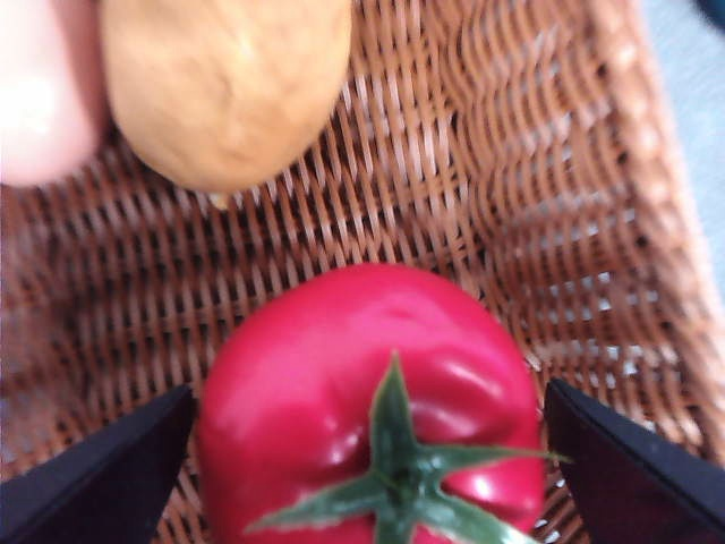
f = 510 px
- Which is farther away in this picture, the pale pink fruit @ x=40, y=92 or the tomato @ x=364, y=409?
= pale pink fruit
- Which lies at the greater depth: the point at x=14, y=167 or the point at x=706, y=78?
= point at x=706, y=78
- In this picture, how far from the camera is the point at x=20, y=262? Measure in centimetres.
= 14.6
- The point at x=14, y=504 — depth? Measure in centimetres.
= 7.5
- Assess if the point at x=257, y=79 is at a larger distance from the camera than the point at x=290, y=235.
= No
